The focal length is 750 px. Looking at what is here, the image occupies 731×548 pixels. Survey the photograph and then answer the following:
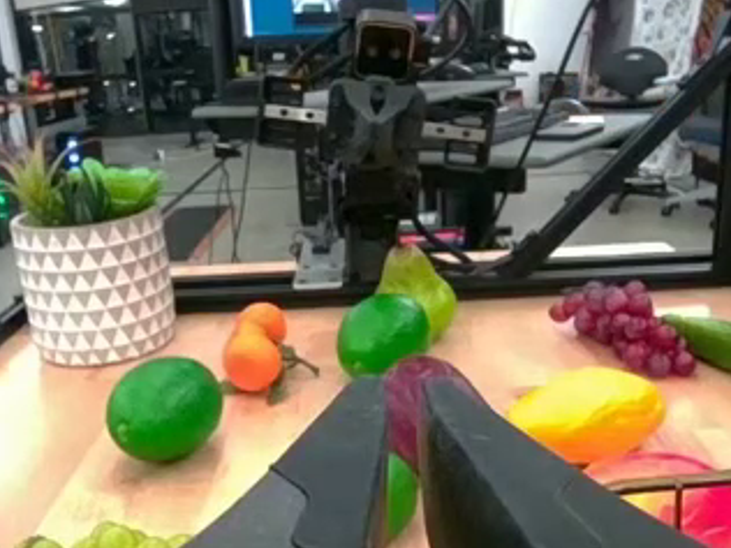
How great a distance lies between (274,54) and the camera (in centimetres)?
141.6

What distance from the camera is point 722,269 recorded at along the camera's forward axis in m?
0.760

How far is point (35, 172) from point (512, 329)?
0.438 meters

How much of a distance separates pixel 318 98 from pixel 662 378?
0.344m

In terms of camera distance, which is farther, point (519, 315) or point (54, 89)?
point (54, 89)

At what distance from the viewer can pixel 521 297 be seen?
763 mm

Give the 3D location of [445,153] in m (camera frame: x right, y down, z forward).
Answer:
(0.064, -0.097, 0.613)

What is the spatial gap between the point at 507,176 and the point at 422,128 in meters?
0.666

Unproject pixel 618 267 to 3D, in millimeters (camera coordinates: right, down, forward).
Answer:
(266, -7, 803)

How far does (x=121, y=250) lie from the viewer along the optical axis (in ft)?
2.045

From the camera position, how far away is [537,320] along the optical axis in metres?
0.698

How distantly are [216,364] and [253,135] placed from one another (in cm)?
19.6

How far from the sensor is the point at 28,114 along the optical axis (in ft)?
17.619

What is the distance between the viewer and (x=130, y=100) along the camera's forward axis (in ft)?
18.216

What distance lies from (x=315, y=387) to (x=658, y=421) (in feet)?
0.813

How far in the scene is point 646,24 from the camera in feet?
18.636

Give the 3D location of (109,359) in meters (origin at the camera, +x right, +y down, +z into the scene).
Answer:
(-0.223, 0.074, 0.639)

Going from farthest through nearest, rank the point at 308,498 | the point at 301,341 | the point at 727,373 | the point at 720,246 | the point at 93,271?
1. the point at 720,246
2. the point at 301,341
3. the point at 93,271
4. the point at 727,373
5. the point at 308,498

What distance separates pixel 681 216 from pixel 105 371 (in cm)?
438.7

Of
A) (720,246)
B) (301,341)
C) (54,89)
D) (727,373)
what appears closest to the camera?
(727,373)

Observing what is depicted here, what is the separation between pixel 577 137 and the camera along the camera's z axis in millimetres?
1331

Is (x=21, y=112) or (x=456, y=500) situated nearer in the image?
(x=456, y=500)

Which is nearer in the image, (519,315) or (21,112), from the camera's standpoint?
(519,315)
